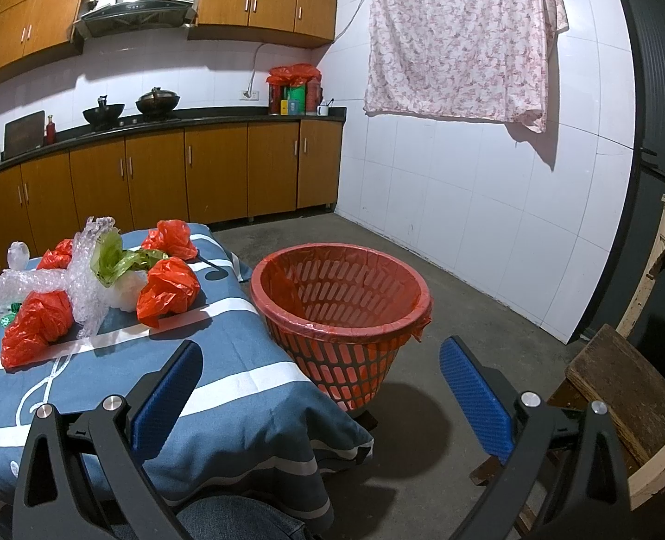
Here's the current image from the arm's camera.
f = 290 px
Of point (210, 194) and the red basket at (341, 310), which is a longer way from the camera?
point (210, 194)

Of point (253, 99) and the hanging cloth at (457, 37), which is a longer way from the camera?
point (253, 99)

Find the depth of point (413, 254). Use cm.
169.5 cm

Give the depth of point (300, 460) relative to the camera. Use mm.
243 mm

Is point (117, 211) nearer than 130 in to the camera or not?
yes

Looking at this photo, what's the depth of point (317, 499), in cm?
28.0 cm

